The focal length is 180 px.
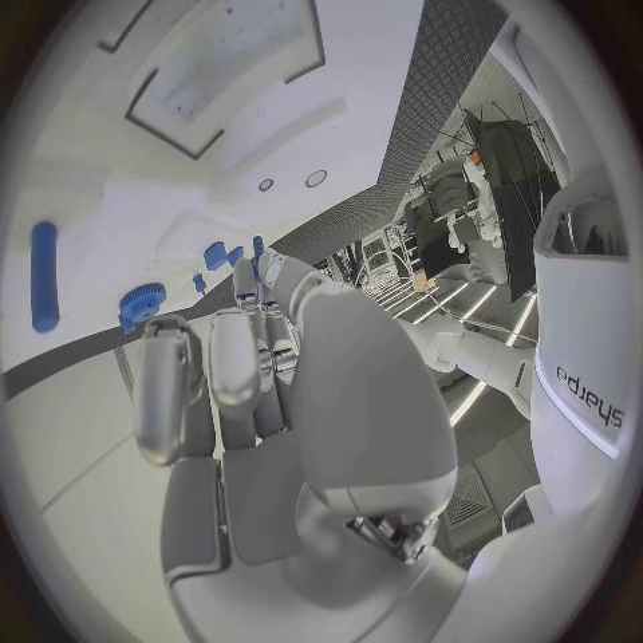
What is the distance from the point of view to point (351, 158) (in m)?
0.144

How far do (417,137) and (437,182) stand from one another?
57.73 inches

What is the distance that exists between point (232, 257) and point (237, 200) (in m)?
0.083

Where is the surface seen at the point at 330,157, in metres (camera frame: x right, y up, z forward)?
(0.012, 0.112, 0.130)

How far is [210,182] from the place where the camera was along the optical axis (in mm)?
95

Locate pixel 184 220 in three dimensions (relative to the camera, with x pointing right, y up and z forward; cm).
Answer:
(-10.1, 6.2, 10.8)

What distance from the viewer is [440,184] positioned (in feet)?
3.556

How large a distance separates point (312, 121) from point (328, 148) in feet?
0.113

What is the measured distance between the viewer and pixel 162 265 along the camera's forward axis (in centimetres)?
14.0

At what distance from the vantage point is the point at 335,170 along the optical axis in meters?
0.152

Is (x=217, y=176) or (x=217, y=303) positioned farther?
(x=217, y=303)

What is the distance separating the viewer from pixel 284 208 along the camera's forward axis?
177 mm

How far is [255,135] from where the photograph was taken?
3.13 inches

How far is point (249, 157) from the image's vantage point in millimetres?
93

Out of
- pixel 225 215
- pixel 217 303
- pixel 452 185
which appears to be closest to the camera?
pixel 225 215

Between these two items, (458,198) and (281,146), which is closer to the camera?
(281,146)

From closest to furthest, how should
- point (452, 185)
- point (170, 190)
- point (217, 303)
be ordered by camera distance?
point (170, 190) → point (217, 303) → point (452, 185)

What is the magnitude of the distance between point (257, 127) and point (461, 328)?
501mm

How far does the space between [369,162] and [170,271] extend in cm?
23.7

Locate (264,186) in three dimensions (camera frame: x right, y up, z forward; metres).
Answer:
(-0.042, 0.088, 0.128)

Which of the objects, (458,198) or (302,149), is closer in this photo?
(302,149)

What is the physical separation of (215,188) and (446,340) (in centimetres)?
48.9

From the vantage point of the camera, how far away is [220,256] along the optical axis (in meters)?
0.165
